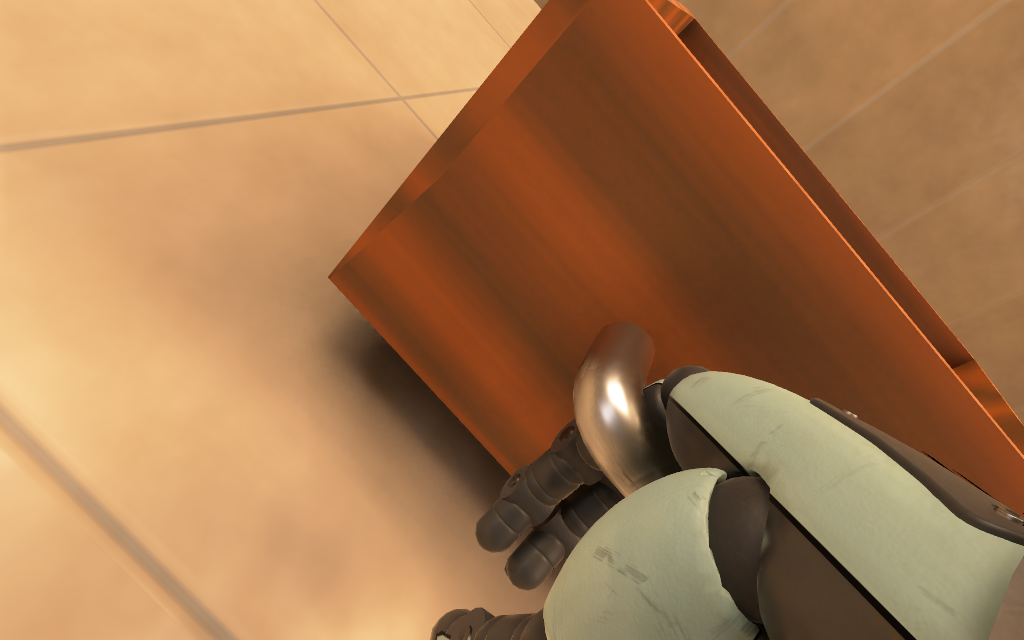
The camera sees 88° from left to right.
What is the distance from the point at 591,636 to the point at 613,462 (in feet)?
0.129

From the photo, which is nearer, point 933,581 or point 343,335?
point 933,581

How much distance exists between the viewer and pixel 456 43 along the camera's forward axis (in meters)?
0.521

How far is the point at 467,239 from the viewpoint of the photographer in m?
0.174

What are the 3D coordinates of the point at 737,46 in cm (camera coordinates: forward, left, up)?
(131.1, -55.4, 67.1)

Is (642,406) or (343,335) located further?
(343,335)

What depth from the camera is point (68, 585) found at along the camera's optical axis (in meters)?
0.133

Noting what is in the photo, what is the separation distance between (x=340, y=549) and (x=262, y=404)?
58 millimetres

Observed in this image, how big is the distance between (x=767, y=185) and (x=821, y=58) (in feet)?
4.692

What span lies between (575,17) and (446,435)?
173mm

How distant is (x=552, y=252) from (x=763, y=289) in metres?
0.061

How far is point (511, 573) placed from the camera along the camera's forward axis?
0.149 metres

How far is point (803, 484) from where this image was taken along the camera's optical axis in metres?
0.066

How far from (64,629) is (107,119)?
0.604 ft

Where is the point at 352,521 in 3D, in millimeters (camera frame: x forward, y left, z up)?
(190, 57, -72)

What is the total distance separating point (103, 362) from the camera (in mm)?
165

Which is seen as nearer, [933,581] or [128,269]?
[933,581]

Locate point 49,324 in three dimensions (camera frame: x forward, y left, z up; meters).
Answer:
(0.161, 0.139, -0.001)

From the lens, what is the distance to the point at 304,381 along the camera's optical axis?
8.19 inches

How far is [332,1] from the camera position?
396 mm

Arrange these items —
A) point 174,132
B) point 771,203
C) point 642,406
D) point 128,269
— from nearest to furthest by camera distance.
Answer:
point 642,406
point 771,203
point 128,269
point 174,132

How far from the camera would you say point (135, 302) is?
181 mm

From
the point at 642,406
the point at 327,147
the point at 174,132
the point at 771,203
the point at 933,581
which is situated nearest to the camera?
the point at 933,581
